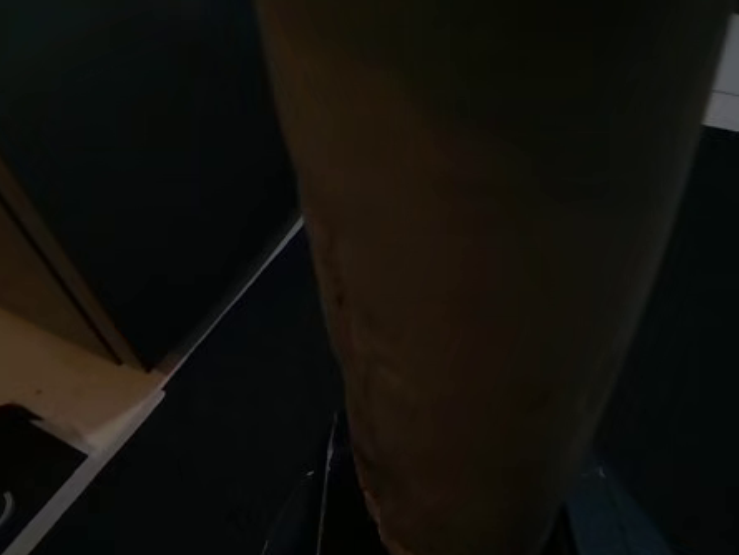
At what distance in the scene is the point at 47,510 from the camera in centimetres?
83.3

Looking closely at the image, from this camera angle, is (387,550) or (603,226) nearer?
(603,226)

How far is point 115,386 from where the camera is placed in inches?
36.89

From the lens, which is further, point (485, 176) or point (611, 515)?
point (611, 515)

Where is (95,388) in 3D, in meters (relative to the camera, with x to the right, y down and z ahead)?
(-0.382, 0.154, 0.938)

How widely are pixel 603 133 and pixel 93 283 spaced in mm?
826

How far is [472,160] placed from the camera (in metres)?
0.046

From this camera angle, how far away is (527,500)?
0.061 meters

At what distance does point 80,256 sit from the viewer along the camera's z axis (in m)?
0.770

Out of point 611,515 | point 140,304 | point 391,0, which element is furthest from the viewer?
point 140,304

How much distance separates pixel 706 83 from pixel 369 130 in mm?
25

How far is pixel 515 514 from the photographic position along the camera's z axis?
6.2 cm

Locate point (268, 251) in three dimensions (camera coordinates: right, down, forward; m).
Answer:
(-0.158, -0.040, 1.057)

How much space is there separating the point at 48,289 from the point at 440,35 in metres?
0.900

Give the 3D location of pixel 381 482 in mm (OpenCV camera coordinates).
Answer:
(1, 20, 64)

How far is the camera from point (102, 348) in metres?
0.928

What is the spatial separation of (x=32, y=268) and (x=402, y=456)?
0.866m

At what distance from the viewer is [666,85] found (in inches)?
1.85

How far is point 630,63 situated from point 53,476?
0.961 metres

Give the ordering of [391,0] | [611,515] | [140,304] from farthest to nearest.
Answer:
[140,304]
[611,515]
[391,0]

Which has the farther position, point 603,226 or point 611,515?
point 611,515

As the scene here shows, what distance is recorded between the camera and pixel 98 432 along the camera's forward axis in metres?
0.896

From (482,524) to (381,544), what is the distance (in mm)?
16
